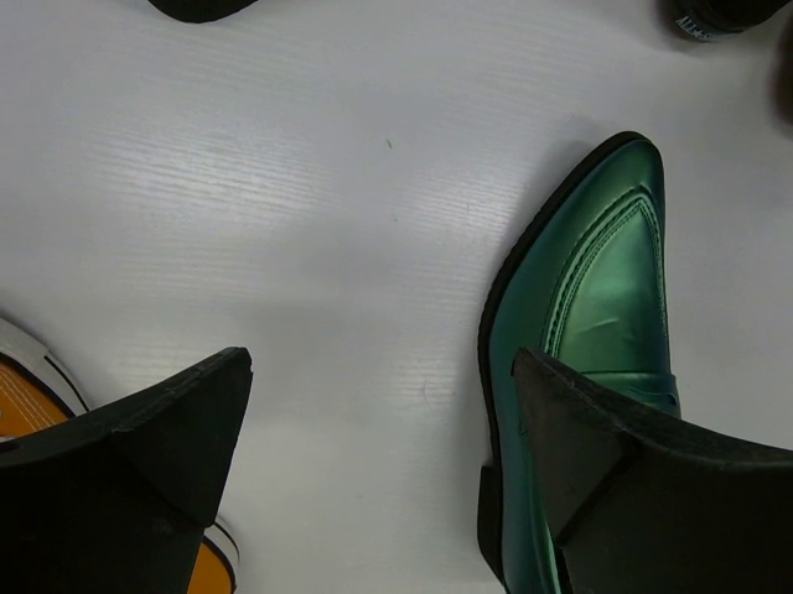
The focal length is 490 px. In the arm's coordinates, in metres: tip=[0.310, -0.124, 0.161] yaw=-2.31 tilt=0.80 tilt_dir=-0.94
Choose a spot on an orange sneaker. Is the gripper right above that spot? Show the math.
Orange sneaker: at (40, 395)
Going straight down, the gripper lands at: (340, 305)
Offset right in the image ~ -0.153 m
Offset up in the image ~ -0.038 m
Image right, in the arm's axes = (cos(yaw), sin(yaw)) = (cos(-2.31), sin(-2.31)) = (-0.674, -0.739)
Image up, in the arm's axes = (-sin(yaw), cos(yaw)) = (0.739, -0.674)
Move = offset right * image right + offset up * image up = -0.153 * (-0.674, -0.739) + (-0.038) * (0.739, -0.674) = (0.075, 0.139) m
Target = tip + move = (0.310, -0.124) + (0.075, 0.139) = (0.385, 0.015) m
Distance to move = sqrt(0.075**2 + 0.139**2) = 0.158 m
Lined up (within 0.02 m)? 0.158 >= 0.02, so no
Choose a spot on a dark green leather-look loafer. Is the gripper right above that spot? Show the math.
Dark green leather-look loafer: at (576, 293)
Going straight down, the gripper lands at: (340, 305)
Offset right in the image ~ 0.127 m
Offset up in the image ~ 0.008 m
Image right, in the arm's axes = (cos(yaw), sin(yaw)) = (cos(-2.31), sin(-2.31)) = (-0.674, -0.739)
Image up, in the arm's axes = (-sin(yaw), cos(yaw)) = (0.739, -0.674)
Move = offset right * image right + offset up * image up = 0.127 * (-0.674, -0.739) + 0.008 * (0.739, -0.674) = (-0.080, -0.099) m
Target = tip + move = (0.310, -0.124) + (-0.080, -0.099) = (0.230, -0.223) m
Distance to move = sqrt((-0.080)**2 + (-0.099)**2) = 0.127 m
Lined up (within 0.02 m)? 0.127 >= 0.02, so no
